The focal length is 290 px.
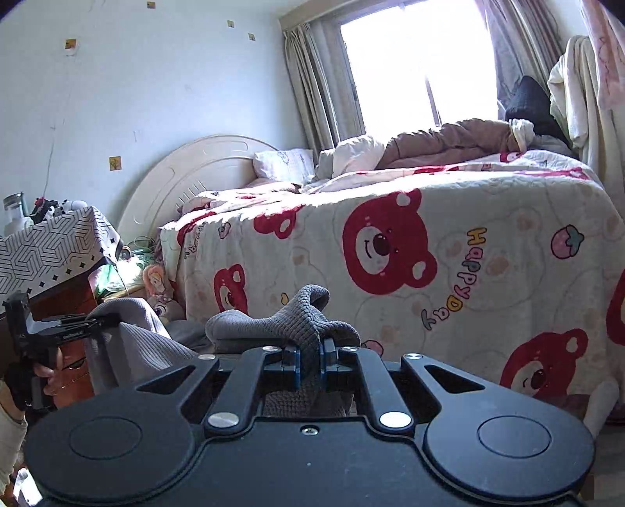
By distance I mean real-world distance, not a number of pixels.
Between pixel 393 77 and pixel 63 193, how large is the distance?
2542 millimetres

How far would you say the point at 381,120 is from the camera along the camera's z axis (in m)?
2.24

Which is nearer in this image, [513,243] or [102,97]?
[513,243]

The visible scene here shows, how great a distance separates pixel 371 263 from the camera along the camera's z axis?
67.6 centimetres

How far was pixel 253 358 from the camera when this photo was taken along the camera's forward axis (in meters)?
0.09

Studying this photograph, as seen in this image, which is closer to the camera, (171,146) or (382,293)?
(382,293)

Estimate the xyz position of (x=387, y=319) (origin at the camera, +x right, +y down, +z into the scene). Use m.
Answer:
(0.193, 0.120, 0.684)

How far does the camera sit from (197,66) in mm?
1628

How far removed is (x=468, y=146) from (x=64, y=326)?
1.64 m

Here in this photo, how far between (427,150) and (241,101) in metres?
1.46

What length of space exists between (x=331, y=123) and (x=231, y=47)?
1108mm

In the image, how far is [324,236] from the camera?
747mm

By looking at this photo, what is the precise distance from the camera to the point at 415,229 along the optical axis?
600 millimetres

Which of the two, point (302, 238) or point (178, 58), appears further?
point (178, 58)

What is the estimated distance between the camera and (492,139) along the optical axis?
3.696 ft

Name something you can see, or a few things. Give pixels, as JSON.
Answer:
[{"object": "grey garment", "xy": [272, 319]}, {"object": "patterned box", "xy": [50, 250]}]

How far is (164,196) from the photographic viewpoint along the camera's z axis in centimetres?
153.0

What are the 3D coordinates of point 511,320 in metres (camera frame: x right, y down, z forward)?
(0.423, 0.106, 0.493)
